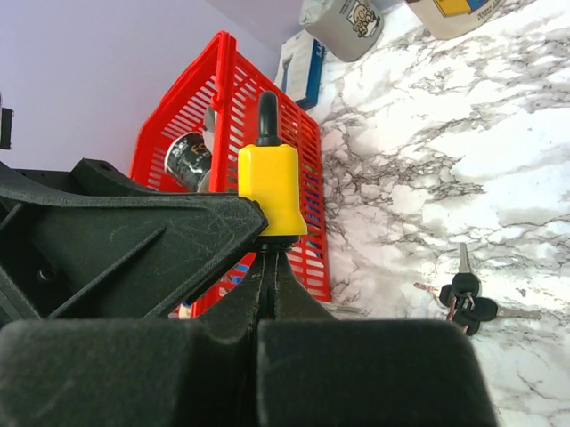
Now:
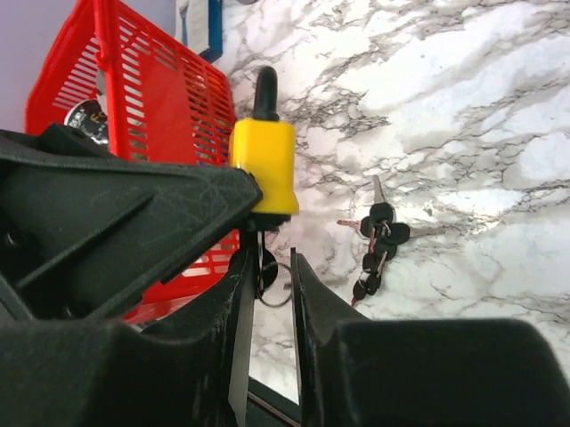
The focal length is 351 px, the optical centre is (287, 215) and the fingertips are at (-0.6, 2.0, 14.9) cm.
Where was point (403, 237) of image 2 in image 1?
[489, 315]
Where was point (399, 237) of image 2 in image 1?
[484, 314]
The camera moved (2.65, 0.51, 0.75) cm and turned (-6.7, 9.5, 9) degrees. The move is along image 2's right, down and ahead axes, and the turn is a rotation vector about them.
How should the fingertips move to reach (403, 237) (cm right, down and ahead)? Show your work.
In image 1: (489, 315)
Lens distortion: small, but the point shifts too little to triangulate reliably
Depth ≈ 38.3 cm
Right of the camera ≈ 12.8 cm
Down from the camera ≈ 2.5 cm
Offset = (right, down, depth) - fingertips = (12.8, 2.5, 38.3) - (-0.6, 2.0, 14.9) = (13.4, 0.5, 23.4) cm
Between the fingers? no
